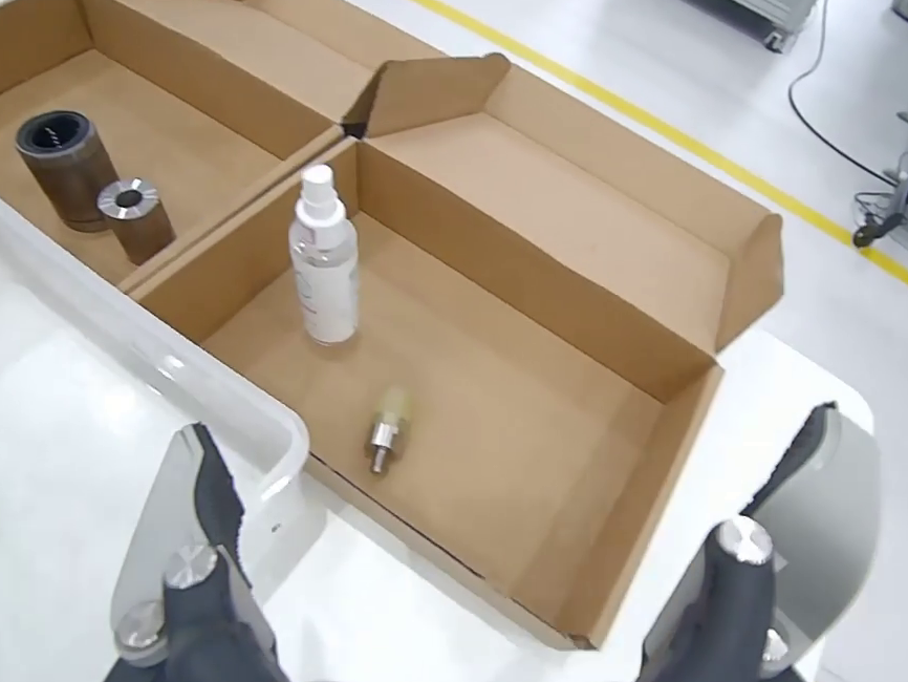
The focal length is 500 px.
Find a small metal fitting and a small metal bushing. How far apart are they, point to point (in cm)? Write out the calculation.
Small metal fitting: at (385, 428), depth: about 32.6 cm
Small metal bushing: at (133, 221), depth: about 32.9 cm
Offset in the image plane: about 22.2 cm
Depth offset = 32.9 - 32.6 = 0.3 cm
Distance = sqrt(offset in the image plane^2 + depth offset^2) = sqrt(22.2^2 + 0.3^2) = 22.2 cm
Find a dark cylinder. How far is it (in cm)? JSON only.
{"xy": [62, 172], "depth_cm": 32.3}
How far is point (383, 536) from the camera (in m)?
0.319
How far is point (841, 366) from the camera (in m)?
1.313
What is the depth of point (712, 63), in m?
1.970
